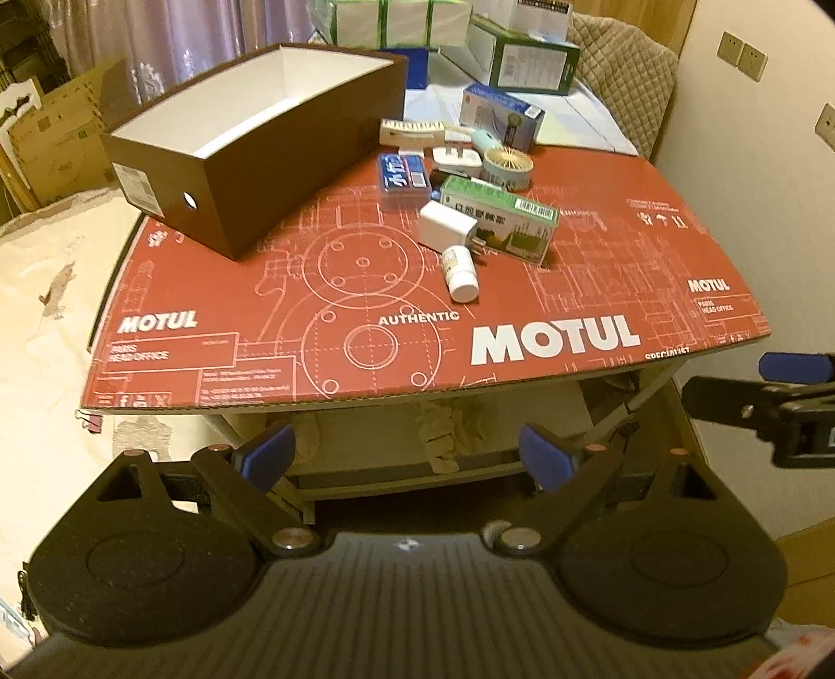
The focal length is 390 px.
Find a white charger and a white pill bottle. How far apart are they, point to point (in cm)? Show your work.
White charger: at (446, 224), depth ≈ 34.3 cm
White pill bottle: at (460, 272), depth ≈ 32.7 cm
Difference in the image plane ≈ 4.8 cm
Depth difference = 34.3 - 32.7 = 1.6 cm
Total distance = sqrt(difference in the image plane^2 + depth difference^2) = sqrt(4.8^2 + 1.6^2) = 5.1 cm
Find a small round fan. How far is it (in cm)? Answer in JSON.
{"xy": [506, 167], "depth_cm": 42.4}
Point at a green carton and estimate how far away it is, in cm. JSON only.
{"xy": [500, 220], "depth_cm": 34.9}
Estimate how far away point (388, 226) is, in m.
0.394
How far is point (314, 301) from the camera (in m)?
0.330
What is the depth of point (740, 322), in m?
0.353
